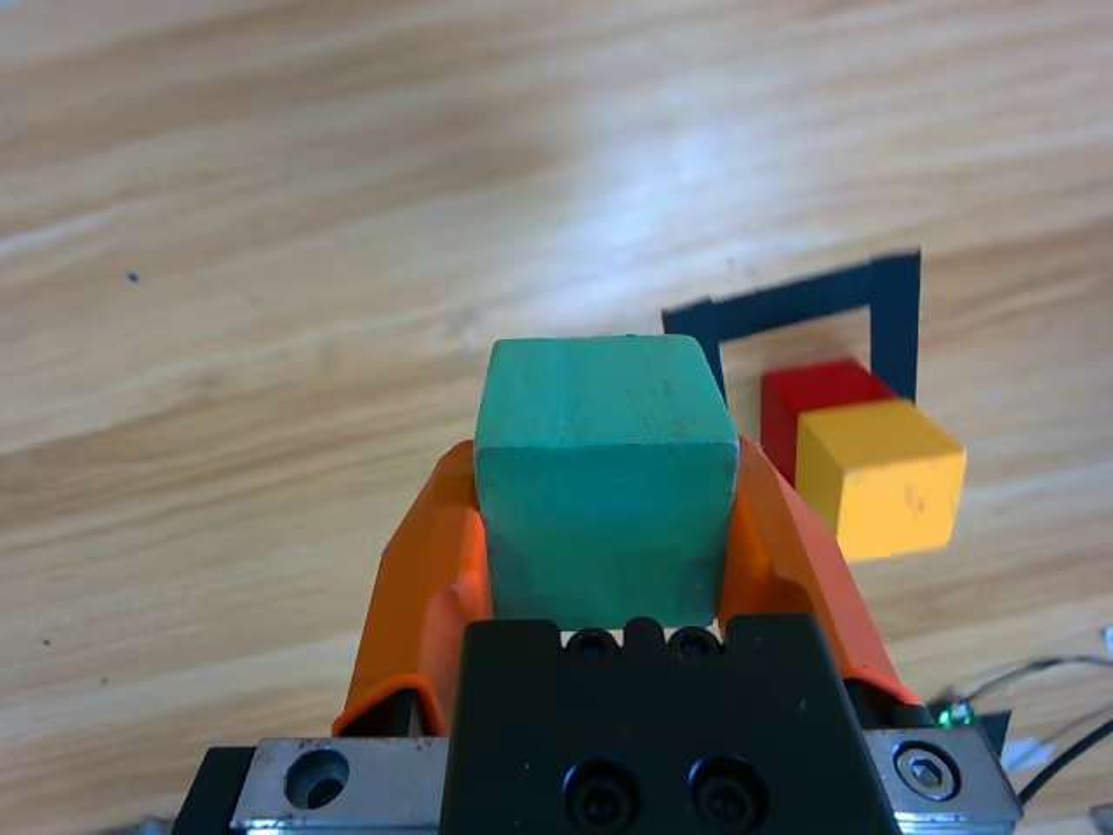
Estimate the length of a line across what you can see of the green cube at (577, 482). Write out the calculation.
True size: about 4.2 cm
Edge pixels: (477, 482), (736, 482)
Size in pixels = 736 - 477 = 259 px
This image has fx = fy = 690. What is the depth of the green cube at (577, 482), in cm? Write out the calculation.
Distance = focal length * true size / size in pixels = 690 * 4.2 / 259 = 11.2 cm
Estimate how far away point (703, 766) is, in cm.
6.5
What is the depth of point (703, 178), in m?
0.247
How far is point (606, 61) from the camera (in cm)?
22.6
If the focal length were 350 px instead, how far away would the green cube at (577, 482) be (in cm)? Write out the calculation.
Distance = focal length * true size / size in pixels = 350 * 4.2 / 259 = 5.7 cm
